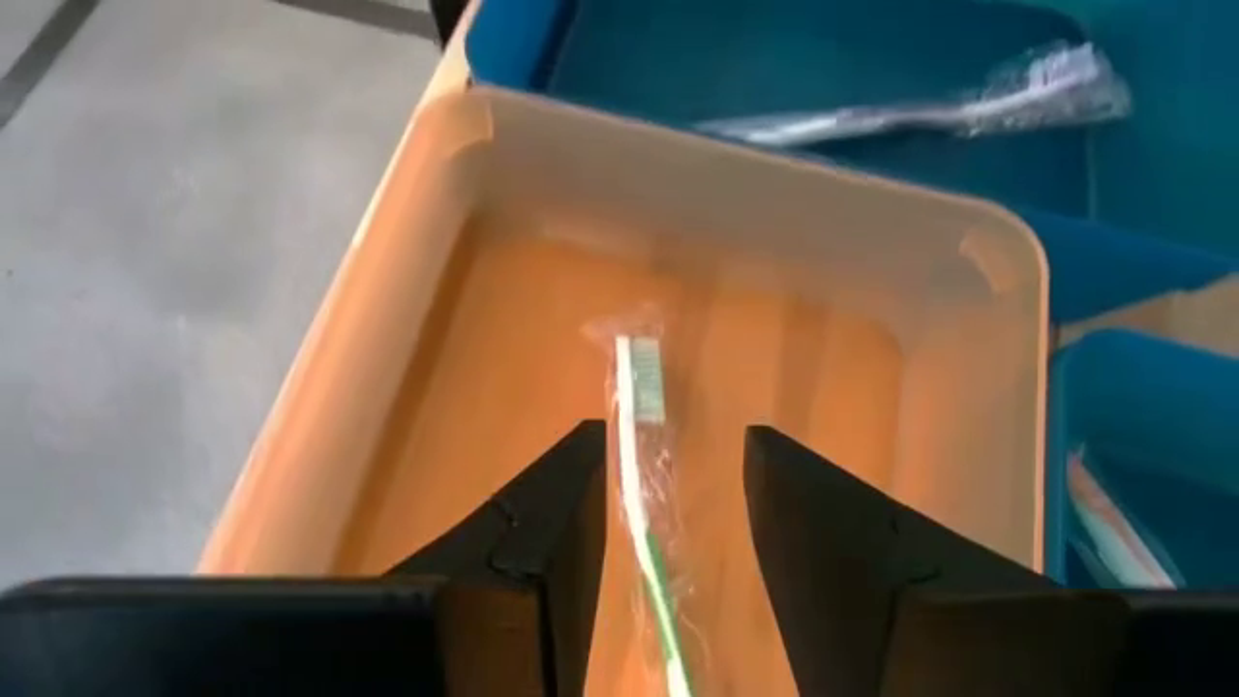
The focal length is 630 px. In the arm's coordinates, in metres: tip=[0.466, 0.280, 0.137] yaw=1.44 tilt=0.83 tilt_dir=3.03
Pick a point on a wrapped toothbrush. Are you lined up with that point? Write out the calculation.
Wrapped toothbrush: at (643, 483)
Going straight down, the gripper lands at: (662, 554)
Gap right in the image ~ -0.005 m
Gap up in the image ~ 0.022 m
Image right, in the arm's axes = (cos(yaw), sin(yaw)) = (cos(1.44), sin(1.44)) = (0.130, 0.991)
Image up, in the arm's axes = (-sin(yaw), cos(yaw)) = (-0.991, 0.130)
Move = gap right * image right + gap up * image up = -0.005 * (0.130, 0.991) + 0.022 * (-0.991, 0.130) = (-0.022, -0.002) m
Goal = tip + move = (0.466, 0.280) + (-0.022, -0.002) = (0.444, 0.278) m
Length of the move = sqrt((-0.022)**2 + (-0.002)**2) = 0.022 m
Lined up (within 0.02 m)? 0.022 >= 0.02, so no
